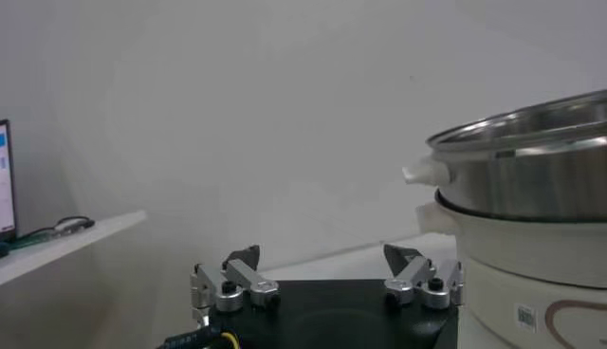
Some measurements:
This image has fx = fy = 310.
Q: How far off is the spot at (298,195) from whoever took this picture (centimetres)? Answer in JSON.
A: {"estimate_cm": 67}
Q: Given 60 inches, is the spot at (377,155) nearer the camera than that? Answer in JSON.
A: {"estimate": true}
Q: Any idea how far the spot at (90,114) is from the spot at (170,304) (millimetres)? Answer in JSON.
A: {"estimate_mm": 472}
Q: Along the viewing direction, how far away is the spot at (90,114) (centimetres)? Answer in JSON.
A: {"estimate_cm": 68}
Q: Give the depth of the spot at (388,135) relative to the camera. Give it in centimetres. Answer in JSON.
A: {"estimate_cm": 64}
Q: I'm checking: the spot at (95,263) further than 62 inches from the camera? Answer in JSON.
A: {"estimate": false}
